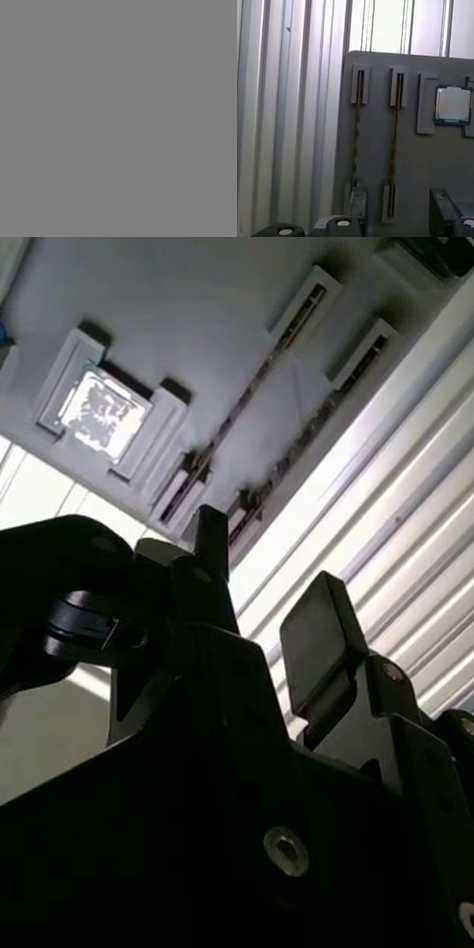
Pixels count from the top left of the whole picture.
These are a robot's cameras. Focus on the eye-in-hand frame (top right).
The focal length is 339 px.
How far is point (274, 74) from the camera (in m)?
0.33
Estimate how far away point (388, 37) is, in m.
0.33
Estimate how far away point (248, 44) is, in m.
0.33
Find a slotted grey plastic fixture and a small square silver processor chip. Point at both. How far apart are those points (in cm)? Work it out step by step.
Slotted grey plastic fixture: pixel (375, 68), depth ≈ 32.7 cm
Small square silver processor chip: pixel (451, 103), depth ≈ 32.2 cm
Offset across the image ≈ 8.0 cm
Depth offset = 32.7 - 32.2 = 0.5 cm
Distance = √(offset across the image² + depth offset²) = √(8.0² + 0.5²) = 8.0 cm
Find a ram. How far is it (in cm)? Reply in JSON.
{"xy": [394, 142], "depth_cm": 32.7}
